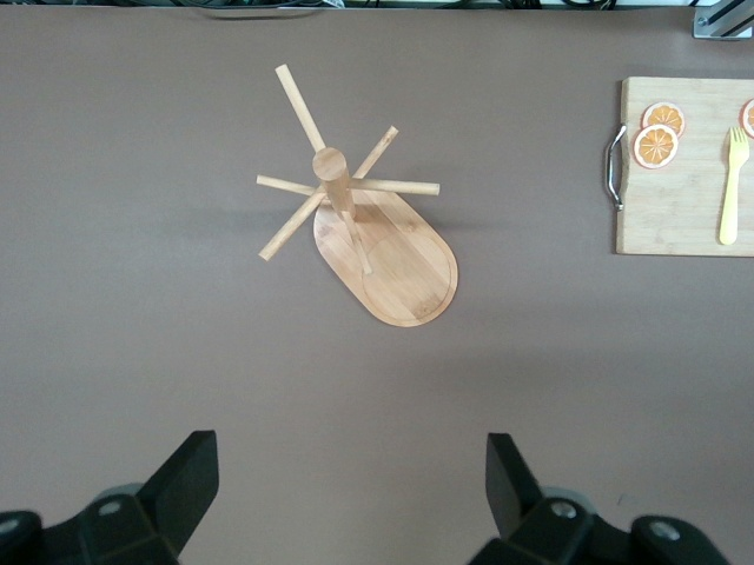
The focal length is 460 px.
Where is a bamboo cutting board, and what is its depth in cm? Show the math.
Position in the image: (672, 212)
Endpoints: (685, 255), (688, 79)
Span in the image = √((688 - 685)² + (255 - 79)²) = 176 px
Physical span ≈ 23.6 cm
Depth = focal length · physical span / span in the image = 460 · 23.6 / 176 = 61.7 cm
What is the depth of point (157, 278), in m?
0.611
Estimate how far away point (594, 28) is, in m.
0.617
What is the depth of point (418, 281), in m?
0.614
